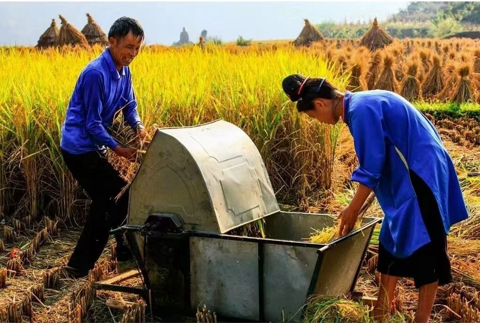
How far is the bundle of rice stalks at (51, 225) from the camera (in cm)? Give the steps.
Endpoints: (51, 219), (51, 236)
Real size: about 13.8 cm
Size in pixels = 236 - 219 = 17 px
Focal length: about 640 px
Depth = focal length * real size / size in pixels = 640 * 13.8 / 17 = 519.5 cm
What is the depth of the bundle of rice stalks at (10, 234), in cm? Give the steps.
Endpoints: (9, 226), (9, 242)
Real size: about 13.2 cm
Size in pixels = 242 - 226 = 16 px
Depth = focal length * real size / size in pixels = 640 * 13.2 / 16 = 528.0 cm
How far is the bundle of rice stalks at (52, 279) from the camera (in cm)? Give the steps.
Endpoints: (53, 268), (53, 288)
Real size: about 13.3 cm
Size in pixels = 288 - 268 = 20 px
Depth = focal length * real size / size in pixels = 640 * 13.3 / 20 = 425.6 cm
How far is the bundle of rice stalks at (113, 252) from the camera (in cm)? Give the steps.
Endpoints: (113, 241), (113, 261)
Real size: about 14.2 cm
Size in pixels = 261 - 241 = 20 px
Depth = focal length * real size / size in pixels = 640 * 14.2 / 20 = 454.4 cm
